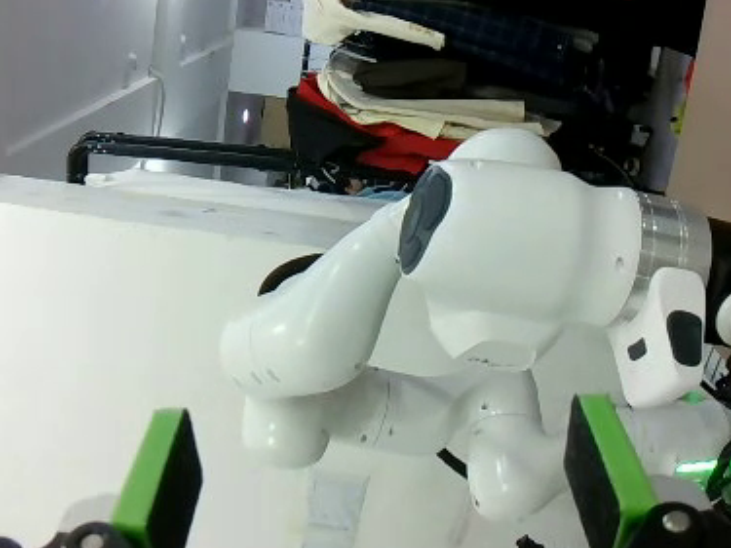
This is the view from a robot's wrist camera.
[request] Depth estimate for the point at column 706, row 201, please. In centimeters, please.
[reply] Approx. 86 centimeters
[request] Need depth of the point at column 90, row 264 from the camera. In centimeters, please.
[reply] Approx. 189 centimeters
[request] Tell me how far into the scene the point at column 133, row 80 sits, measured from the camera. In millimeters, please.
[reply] Approx. 3535 millimeters
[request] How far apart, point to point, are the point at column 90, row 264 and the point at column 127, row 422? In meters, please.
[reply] Approx. 0.51 meters
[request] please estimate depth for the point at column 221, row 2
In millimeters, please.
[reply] Approx. 5067 millimeters
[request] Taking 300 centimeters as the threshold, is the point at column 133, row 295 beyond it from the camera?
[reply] No
